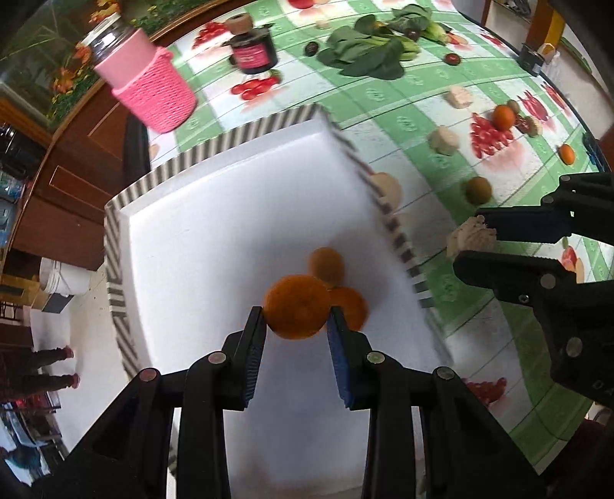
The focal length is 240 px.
Q: Please tell me whether the spot at (x=452, y=142) or the spot at (x=261, y=113) is farther from the camera.
A: the spot at (x=452, y=142)
B: the spot at (x=261, y=113)
A: B: the spot at (x=261, y=113)
Q: Estimate how far the spot at (x=431, y=136) lies from the spot at (x=268, y=297) in the physical scene.
A: 11 centimetres
B: 64 centimetres
C: 36 centimetres
D: 20 centimetres
A: D: 20 centimetres
Q: If you measured from the camera, would the spot at (x=431, y=136) or the spot at (x=268, y=297) be closer?
A: the spot at (x=268, y=297)
B: the spot at (x=431, y=136)
A: A: the spot at (x=268, y=297)
Q: Tell me how far into the scene the spot at (x=306, y=414) sits, measured from the camera.
A: 14 centimetres
B: 8 centimetres
C: 25 centimetres
D: 5 centimetres
A: A: 14 centimetres
Q: What is the direct line distance between the spot at (x=392, y=295) and the spot at (x=379, y=243), in cm? Roughly is fine.
A: 4 centimetres.
Q: what is distance of the spot at (x=392, y=295) to the camera
A: 31 centimetres
B: 11 centimetres
C: 16 centimetres
D: 22 centimetres
A: C: 16 centimetres
Q: The spot at (x=379, y=243): more than 10 centimetres from the lens or not?
A: Yes
B: No
A: A: Yes
Q: I'm wondering how far the spot at (x=452, y=142) is from the spot at (x=261, y=113).
A: 20 centimetres
B: 13 centimetres
C: 8 centimetres
D: 30 centimetres
A: A: 20 centimetres
